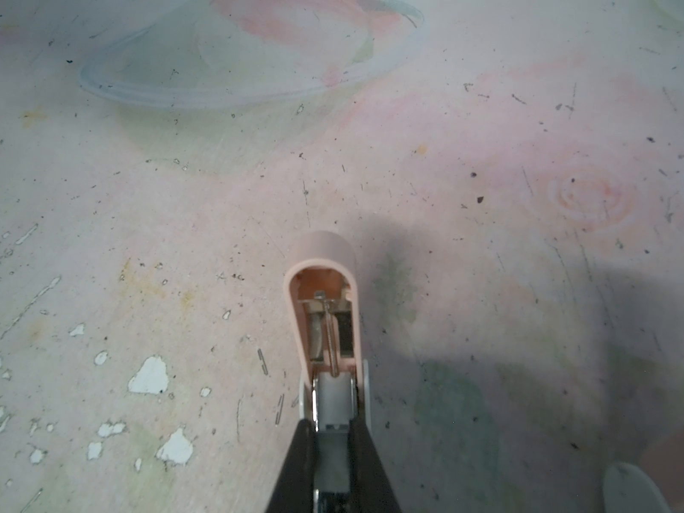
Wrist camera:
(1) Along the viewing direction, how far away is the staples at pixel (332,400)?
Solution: Estimated at 9.0 cm.
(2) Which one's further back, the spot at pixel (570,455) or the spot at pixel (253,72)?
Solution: That would be the spot at pixel (253,72).
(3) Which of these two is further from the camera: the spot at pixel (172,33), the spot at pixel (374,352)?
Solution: The spot at pixel (172,33) is further away.
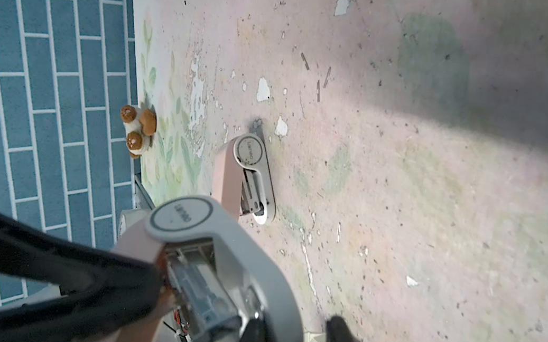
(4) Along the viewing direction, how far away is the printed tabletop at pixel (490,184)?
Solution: Estimated at 13.3 cm.
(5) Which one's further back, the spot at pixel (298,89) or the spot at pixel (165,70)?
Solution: That would be the spot at pixel (165,70).
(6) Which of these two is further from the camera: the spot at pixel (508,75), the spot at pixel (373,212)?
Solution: The spot at pixel (373,212) is further away.
